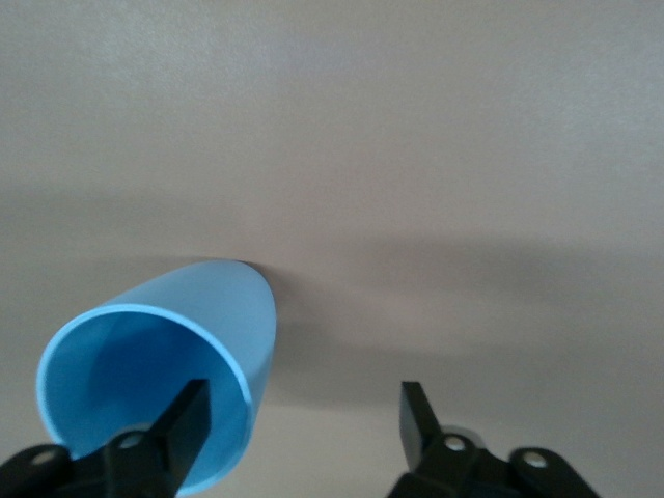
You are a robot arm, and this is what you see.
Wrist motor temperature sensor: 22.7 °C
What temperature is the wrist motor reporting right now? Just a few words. 22.7 °C
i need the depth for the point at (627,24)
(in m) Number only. 0.199
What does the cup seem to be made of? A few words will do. Plastic, by the look of it
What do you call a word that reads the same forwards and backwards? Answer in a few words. A palindrome
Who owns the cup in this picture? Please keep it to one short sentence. I can't tell who owns it from a photo.
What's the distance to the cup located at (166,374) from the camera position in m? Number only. 0.202
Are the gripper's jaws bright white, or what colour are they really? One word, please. Black
